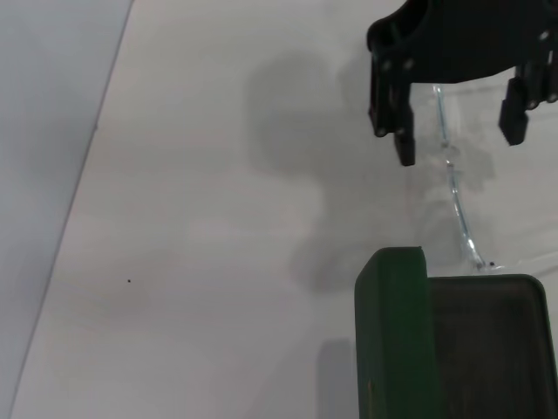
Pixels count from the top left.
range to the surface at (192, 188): 40cm.
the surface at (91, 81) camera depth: 43cm.
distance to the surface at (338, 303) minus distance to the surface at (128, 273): -5cm.
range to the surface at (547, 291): 30cm.
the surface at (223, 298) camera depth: 36cm.
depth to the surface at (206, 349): 35cm.
